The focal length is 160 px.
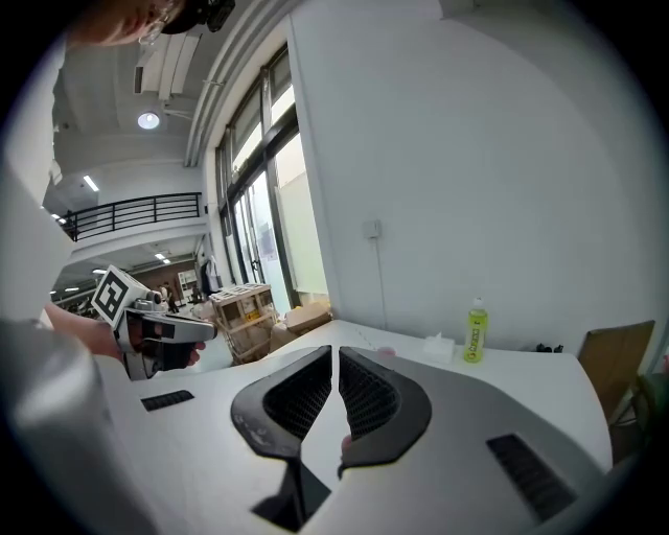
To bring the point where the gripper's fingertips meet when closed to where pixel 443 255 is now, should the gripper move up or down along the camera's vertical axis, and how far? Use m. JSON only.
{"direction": "up", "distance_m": 0.110}

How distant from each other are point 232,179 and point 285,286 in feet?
7.560

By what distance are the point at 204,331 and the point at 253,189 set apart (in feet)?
8.393

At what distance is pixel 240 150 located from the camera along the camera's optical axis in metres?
2.366

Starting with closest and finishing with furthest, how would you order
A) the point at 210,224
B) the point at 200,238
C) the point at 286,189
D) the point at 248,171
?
the point at 286,189
the point at 248,171
the point at 210,224
the point at 200,238

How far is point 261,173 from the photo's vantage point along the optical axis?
1.896 metres

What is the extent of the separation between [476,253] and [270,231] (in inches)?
80.27

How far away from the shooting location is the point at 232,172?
2.460 meters

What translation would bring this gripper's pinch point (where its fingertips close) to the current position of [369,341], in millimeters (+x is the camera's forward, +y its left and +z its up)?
(558, -159, -270)

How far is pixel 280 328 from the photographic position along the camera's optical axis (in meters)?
1.018

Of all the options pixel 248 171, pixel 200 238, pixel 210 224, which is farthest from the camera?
pixel 200 238

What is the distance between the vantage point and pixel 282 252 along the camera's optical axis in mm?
1807

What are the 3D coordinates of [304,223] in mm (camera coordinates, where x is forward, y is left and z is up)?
(1512, 304, 456)

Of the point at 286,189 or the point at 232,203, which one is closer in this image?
the point at 286,189

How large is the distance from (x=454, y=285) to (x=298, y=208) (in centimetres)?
147.1

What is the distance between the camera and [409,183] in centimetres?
60.5

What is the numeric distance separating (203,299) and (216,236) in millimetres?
1595

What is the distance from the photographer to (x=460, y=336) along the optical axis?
569 mm

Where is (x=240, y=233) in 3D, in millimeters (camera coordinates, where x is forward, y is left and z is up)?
(2676, 1774, 670)

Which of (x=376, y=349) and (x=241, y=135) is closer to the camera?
(x=376, y=349)

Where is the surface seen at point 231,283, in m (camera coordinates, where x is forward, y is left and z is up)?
(3.482, 2.559, -0.358)

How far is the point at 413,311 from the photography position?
2.308 ft

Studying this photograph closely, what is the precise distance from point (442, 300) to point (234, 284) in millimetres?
4124

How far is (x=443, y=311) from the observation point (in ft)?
2.007

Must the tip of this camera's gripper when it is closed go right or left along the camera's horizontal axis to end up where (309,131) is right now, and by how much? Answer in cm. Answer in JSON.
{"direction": "left", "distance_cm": 16.5}

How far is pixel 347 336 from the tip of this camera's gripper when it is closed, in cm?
69.6
